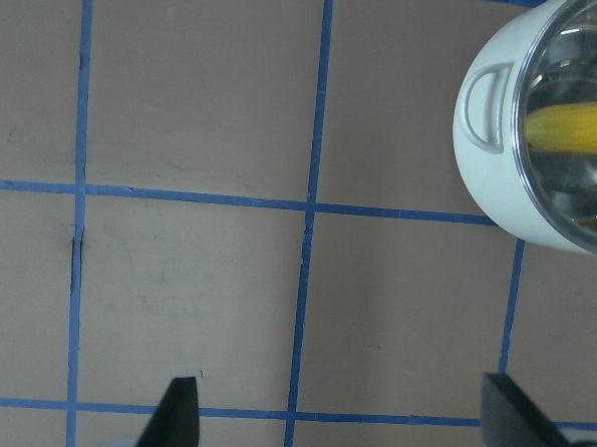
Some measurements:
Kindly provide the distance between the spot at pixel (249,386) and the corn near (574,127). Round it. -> Approx. 17 inches.
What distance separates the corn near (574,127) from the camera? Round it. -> Approx. 17 inches.
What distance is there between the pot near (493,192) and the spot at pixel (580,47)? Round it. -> Approx. 7 inches.
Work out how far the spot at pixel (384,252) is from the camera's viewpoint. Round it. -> Approx. 20 inches.
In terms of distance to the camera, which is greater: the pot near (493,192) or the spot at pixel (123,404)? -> The spot at pixel (123,404).
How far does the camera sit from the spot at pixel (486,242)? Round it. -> Approx. 20 inches.
